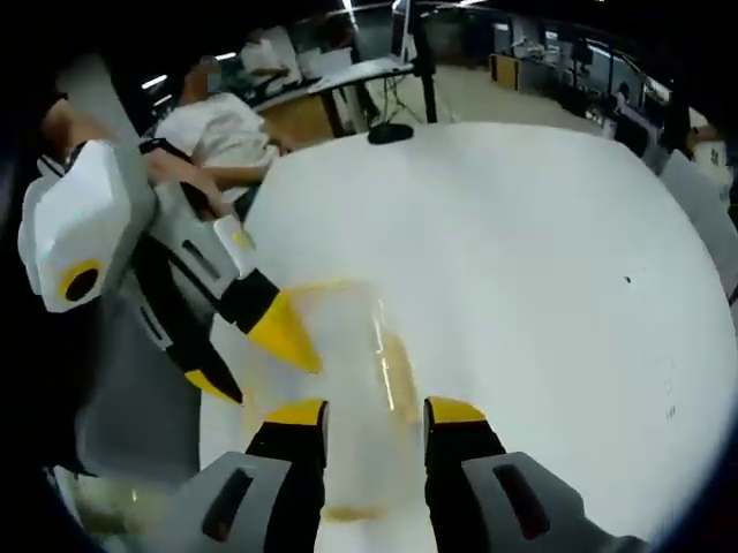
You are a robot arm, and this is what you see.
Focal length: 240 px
Input: Can you tell me which is farther away, the spot at pixel column 396, row 404 or the spot at pixel column 492, row 130?
Output: spot at pixel column 492, row 130
Input: What depth does the camera see the spot at pixel column 309, row 378 at? Measure in millimeters. Digits only.
Output: 226
Input: How far apart are the spot at pixel column 528, row 396 and the spot at pixel column 309, row 378 in real space, point to point? Measure in millimeters. Digits only.
Output: 214
Input: Can you estimate how far the spot at pixel column 495, row 296 is from the spot at pixel column 492, row 130? Measure in millimeters. Digits only.
Output: 461
Input: When you look at this photo, can you tell me which of the two, the spot at pixel column 436, row 143 or the spot at pixel column 528, row 396, is positioned farther away from the camera that took it?
Output: spot at pixel column 436, row 143
Input: the spot at pixel column 560, row 218 further from lens than the spot at pixel column 495, row 296
Yes or no?
Output: Yes.
Input: what is distance between the spot at pixel column 396, row 404 and the spot at pixel column 436, row 143
Measure in millimeters. Digits only.
Output: 472
